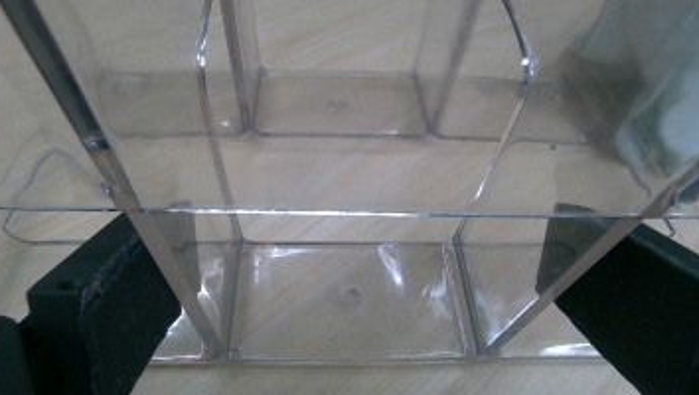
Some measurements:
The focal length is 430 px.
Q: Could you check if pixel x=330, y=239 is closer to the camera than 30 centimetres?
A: yes
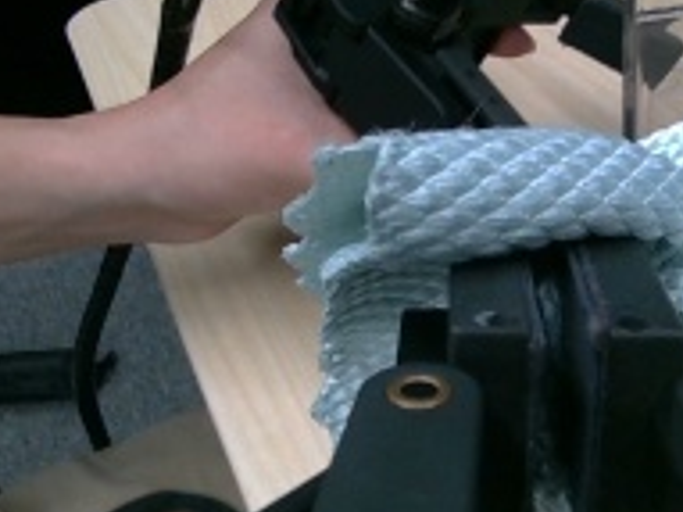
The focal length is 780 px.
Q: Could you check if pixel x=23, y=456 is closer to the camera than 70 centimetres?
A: no
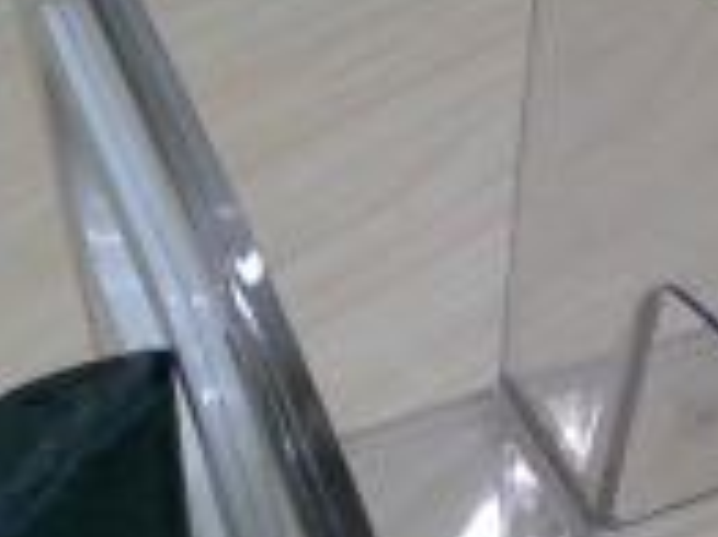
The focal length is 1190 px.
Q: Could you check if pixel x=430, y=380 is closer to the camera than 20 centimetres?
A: no
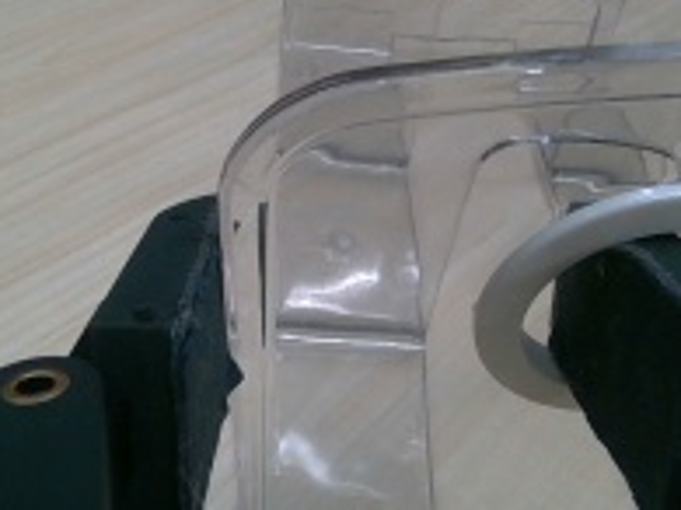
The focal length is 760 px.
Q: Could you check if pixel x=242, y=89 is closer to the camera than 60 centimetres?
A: yes
